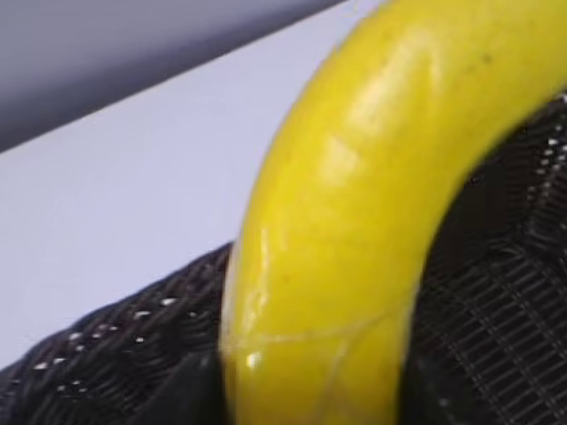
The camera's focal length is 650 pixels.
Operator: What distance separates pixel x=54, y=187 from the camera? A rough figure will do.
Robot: 0.36m or so.
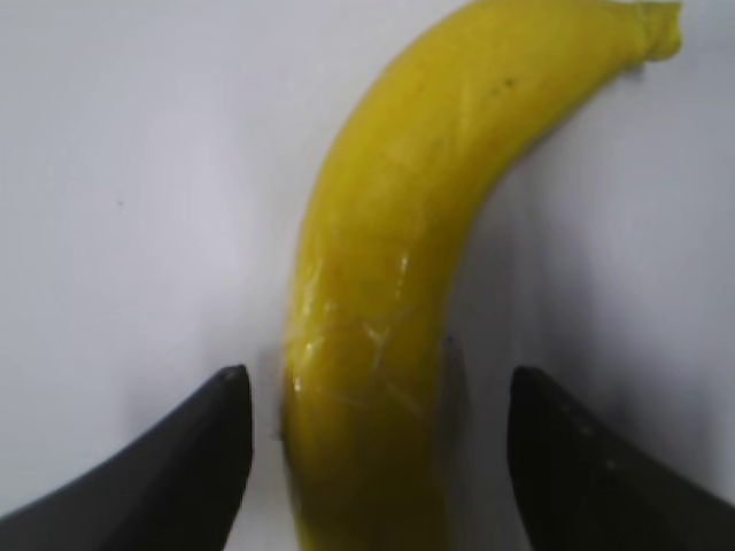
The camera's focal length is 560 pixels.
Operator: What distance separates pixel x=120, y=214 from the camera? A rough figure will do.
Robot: 0.14m or so.
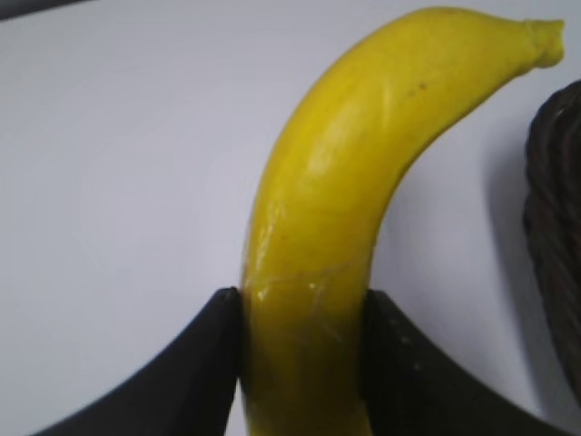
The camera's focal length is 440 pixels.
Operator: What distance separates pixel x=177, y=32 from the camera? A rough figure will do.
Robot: 0.35m or so.
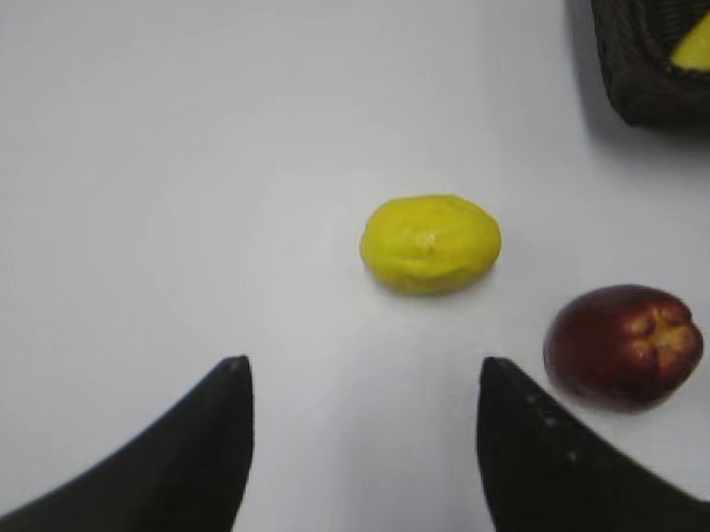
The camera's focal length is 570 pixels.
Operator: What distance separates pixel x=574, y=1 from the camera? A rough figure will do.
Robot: 0.42m or so.
